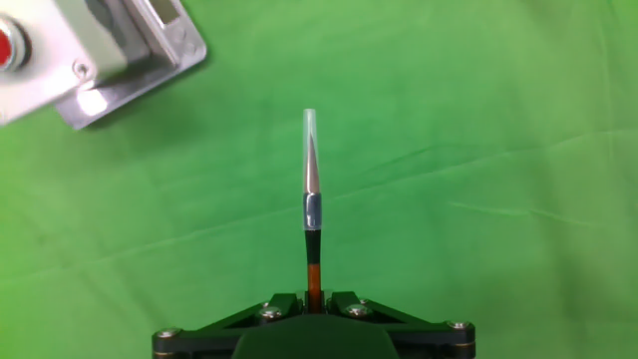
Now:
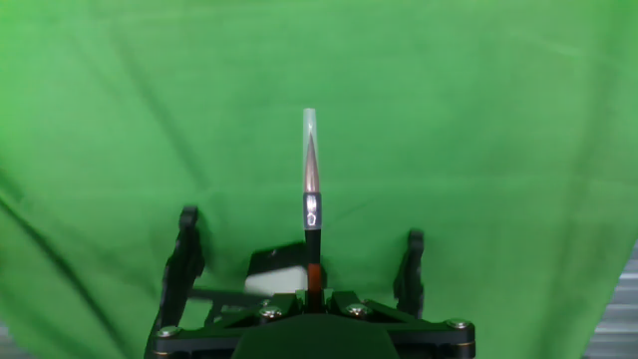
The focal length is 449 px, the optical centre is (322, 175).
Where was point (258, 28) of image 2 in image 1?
[240, 241]
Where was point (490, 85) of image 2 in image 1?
[453, 251]
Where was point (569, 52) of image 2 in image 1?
[512, 213]
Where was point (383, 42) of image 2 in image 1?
[347, 233]
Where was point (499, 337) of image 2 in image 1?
out of view
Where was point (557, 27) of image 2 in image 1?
[492, 195]
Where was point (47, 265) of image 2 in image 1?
out of view
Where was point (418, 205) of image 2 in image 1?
out of view
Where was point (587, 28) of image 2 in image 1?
[518, 191]
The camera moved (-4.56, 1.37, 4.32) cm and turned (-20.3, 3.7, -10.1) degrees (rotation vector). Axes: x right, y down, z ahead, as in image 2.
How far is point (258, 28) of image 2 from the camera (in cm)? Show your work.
Match in image 1: (240, 241)
Lens distortion: small
With the camera's turn undone = (240, 241) rotated by (20.3, -3.7, 10.1) degrees = (212, 62)
Shift in x = 212 − 258 = -46 px
Pixels from centre = 212 − 322 = -110 px
Depth = (focal length × move right − pixels from centre × move ahead) / shift = (449 × (-4.56) − (-110) × 4.32) / (-46) = (-2047.44 − (-475.2)) / (-46) = -1572.24 / (-46) = 34.2 cm
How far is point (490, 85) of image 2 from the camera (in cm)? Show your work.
Match in image 1: (453, 251)
Lens distortion: small
With the camera's turn undone = (453, 251) rotated by (20.3, -3.7, 10.1) degrees = (420, 110)
Shift in x = 420 − 490 = -70 px
Pixels from centre = 420 − 322 = 98 px
Depth = (focal length × move right − pixels from centre × move ahead) / shift = (449 × (-4.56) − 98 × 4.32) / (-70) = (-2047.44 − 423.36) / (-70) = -2470.8 / (-70) = 35.3 cm
